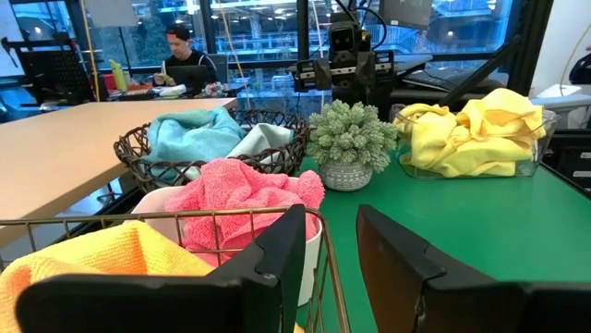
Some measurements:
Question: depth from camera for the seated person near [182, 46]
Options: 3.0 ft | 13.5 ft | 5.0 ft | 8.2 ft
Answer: 8.2 ft

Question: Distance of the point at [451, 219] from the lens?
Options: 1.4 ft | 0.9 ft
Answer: 1.4 ft

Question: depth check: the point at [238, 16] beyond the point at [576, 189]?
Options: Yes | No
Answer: Yes

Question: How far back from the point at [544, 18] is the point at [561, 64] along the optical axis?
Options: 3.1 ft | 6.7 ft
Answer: 6.7 ft

